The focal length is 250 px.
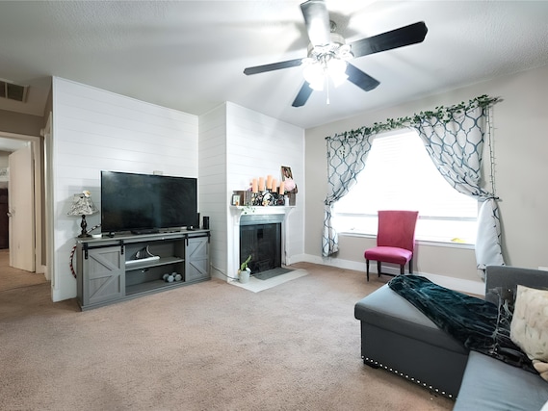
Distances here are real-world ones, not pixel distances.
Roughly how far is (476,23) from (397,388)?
2854mm

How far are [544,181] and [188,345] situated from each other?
403 centimetres

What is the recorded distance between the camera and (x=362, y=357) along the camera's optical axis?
1833 millimetres

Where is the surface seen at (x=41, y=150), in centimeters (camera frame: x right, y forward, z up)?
(-374, 390, 88)

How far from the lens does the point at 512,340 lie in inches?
51.5

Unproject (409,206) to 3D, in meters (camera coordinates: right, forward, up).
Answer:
(2.00, 3.88, -0.01)

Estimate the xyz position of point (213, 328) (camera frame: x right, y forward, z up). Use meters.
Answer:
(-0.56, 2.30, -1.13)

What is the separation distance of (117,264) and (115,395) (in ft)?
5.55

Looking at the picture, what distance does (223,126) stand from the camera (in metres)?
3.73

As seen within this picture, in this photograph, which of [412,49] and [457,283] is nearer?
[412,49]

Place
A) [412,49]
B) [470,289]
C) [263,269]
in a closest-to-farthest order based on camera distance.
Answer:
[412,49] < [470,289] < [263,269]

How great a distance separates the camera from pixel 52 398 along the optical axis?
1.42 m

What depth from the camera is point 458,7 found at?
2019 mm

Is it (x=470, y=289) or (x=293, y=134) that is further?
(x=293, y=134)

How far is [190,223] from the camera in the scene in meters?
3.69

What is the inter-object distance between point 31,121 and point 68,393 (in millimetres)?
4270

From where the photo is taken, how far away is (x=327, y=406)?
1443 mm

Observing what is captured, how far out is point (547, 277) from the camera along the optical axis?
1628 millimetres

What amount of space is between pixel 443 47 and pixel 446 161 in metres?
1.48

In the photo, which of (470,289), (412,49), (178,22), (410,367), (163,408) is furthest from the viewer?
(470,289)

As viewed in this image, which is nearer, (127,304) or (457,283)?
(127,304)

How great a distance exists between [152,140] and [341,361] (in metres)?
3.59

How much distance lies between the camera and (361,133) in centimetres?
423
